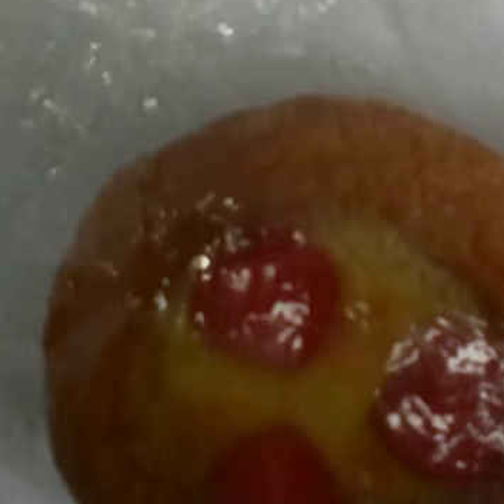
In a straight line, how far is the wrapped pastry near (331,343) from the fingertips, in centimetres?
2.2 centimetres
